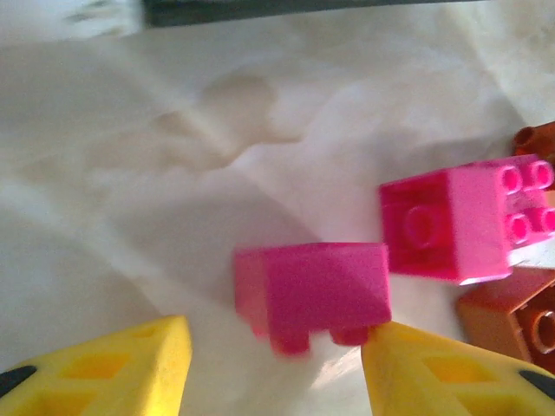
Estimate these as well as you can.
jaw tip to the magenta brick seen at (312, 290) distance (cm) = 2.6
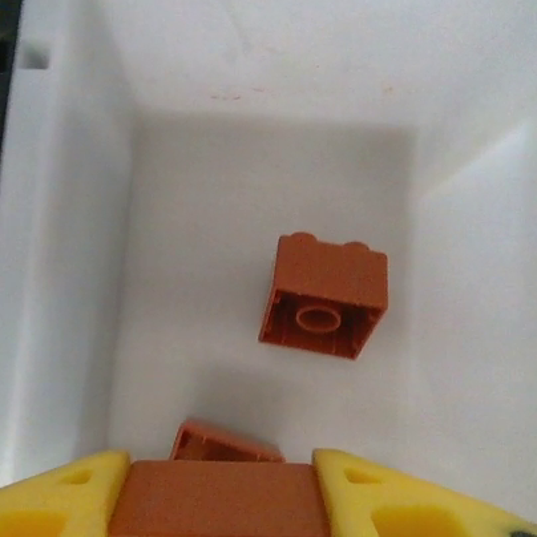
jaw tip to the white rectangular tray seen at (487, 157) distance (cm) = 10.2
